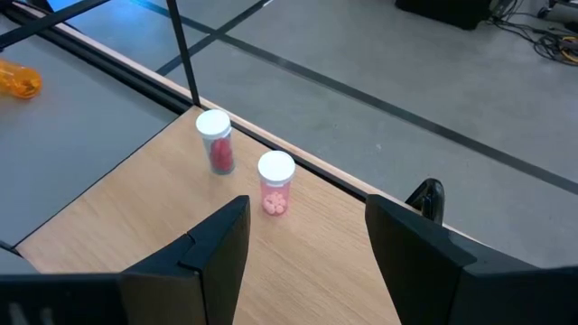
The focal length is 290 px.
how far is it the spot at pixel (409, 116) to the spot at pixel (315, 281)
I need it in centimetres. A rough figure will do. Estimated: 153 centimetres.
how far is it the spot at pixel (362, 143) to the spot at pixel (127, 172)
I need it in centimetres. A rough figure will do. Estimated: 131 centimetres.
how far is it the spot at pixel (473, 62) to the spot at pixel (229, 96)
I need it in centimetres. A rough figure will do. Estimated: 156 centimetres.
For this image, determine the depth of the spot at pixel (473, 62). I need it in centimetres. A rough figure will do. It's 188 centimetres away.
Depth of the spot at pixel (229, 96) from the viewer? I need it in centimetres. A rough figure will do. Somewhere near 162 centimetres.
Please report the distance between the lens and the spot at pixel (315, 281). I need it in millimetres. It's roughly 220 millimetres from the lens.
